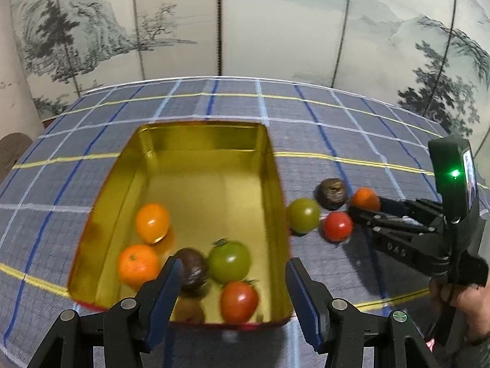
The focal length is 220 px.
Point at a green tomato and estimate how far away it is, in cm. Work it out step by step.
Location: (228, 257)
Edges: (208, 263), (250, 258)
Size in pixels = √((250 − 208)² + (263 − 258)²) = 42 px
True size ≈ 3.5 cm
Depth = focal length × true size ÷ size in pixels = 220 × 3.5 ÷ 42 = 18.3 cm
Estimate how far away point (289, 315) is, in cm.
12.8
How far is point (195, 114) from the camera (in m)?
0.379
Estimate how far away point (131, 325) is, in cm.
6.3
